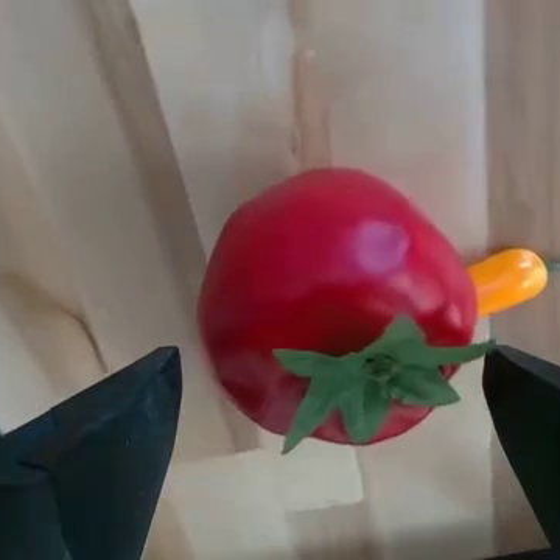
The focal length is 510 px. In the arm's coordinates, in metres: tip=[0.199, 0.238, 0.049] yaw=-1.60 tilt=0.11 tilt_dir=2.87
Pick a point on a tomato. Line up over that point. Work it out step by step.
Tomato: at (335, 273)
Going straight down, the gripper lands at: (342, 368)
Error right in the image ~ -0.002 m
Error up in the image ~ 0.022 m
Image right, in the arm's axes = (cos(yaw), sin(yaw)) = (cos(-1.60), sin(-1.60)) = (-0.029, -1.000)
Image up, in the arm's axes = (-sin(yaw), cos(yaw)) = (1.000, -0.029)
Move = error right * image right + error up * image up = -0.002 * (-0.029, -1.000) + 0.022 * (1.000, -0.029) = (0.022, 0.001) m
New position = tip + move = (0.199, 0.238) + (0.022, 0.001) = (0.221, 0.239) m
Length of the move = sqrt(0.022**2 + 0.001**2) = 0.022 m
Lined up already (within 0.02 m)? 0.022 >= 0.02, so no
